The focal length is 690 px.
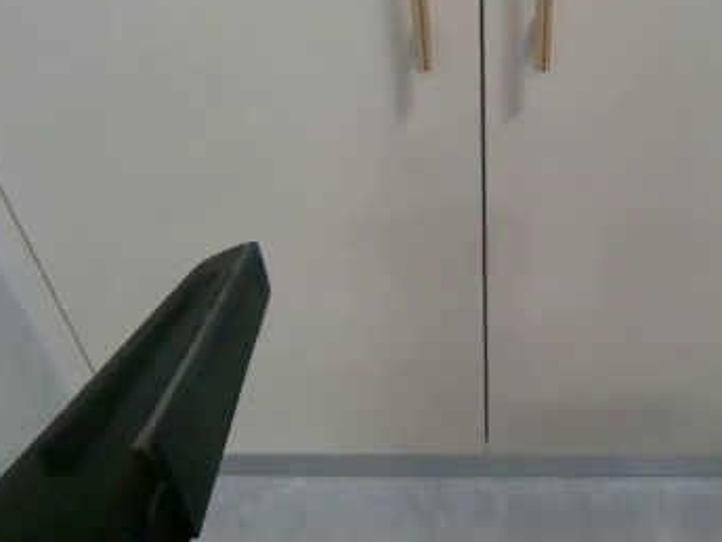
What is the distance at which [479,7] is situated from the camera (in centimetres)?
46.1

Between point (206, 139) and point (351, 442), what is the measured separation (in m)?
0.370

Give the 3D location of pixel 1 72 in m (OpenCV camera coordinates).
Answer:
(-0.261, -0.146, 0.554)

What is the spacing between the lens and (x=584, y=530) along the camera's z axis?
757mm

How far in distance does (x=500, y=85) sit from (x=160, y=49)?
0.245 meters

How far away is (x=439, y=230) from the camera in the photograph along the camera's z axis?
575 mm

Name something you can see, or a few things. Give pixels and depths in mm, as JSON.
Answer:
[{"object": "double cabinet doors", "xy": [481, 137], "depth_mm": 519}]

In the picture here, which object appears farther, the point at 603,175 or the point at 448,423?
the point at 448,423

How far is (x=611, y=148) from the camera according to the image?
50.5 centimetres

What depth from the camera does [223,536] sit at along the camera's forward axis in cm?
83.1

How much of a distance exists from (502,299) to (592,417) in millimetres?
189

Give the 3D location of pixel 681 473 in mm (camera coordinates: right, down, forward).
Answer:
(391, 249, 779)

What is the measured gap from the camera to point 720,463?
0.766m

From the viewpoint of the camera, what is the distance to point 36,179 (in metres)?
0.607

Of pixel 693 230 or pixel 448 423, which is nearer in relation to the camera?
pixel 693 230

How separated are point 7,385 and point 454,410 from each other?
41.9cm

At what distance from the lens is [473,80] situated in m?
0.493

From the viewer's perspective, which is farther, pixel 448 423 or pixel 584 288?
pixel 448 423
